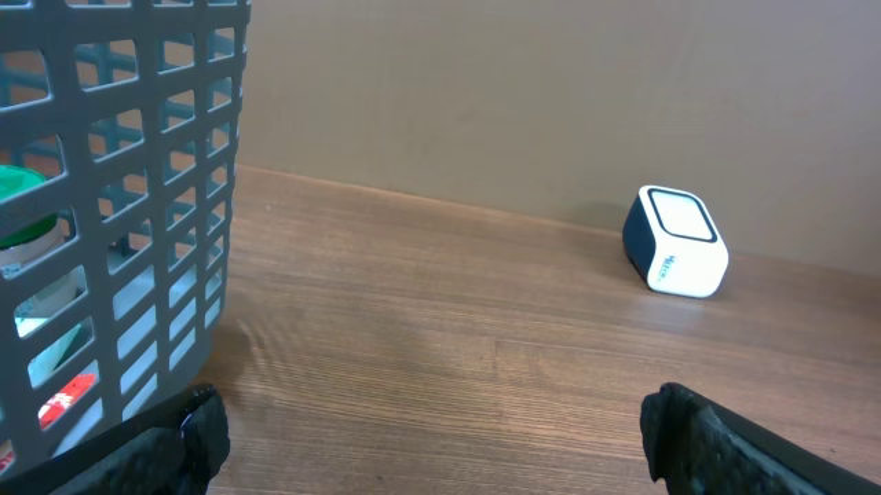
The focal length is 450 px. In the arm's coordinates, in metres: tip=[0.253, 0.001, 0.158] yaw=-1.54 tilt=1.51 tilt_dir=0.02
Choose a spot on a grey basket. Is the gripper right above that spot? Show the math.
Grey basket: pixel (120, 109)
Going straight down, the gripper lands: below the picture
Offset right in the picture ~ -0.113 m
Offset up in the picture ~ 0.086 m
Picture right, in the arm's axes = (cos(yaw), sin(yaw)) = (cos(-1.54), sin(-1.54)) = (0.031, -1.000)
Picture up, in the arm's axes = (-sin(yaw), cos(yaw)) = (1.000, 0.031)
Move = offset right * picture right + offset up * picture up = -0.113 * (0.031, -1.000) + 0.086 * (1.000, 0.031) = (0.082, 0.116) m
Target = tip + move = (0.253, 0.001) + (0.082, 0.116) = (0.335, 0.117) m
Length of the move = sqrt(0.082**2 + 0.116**2) = 0.142 m
Lined up (within 0.02 m)? 0.142 >= 0.02, so no
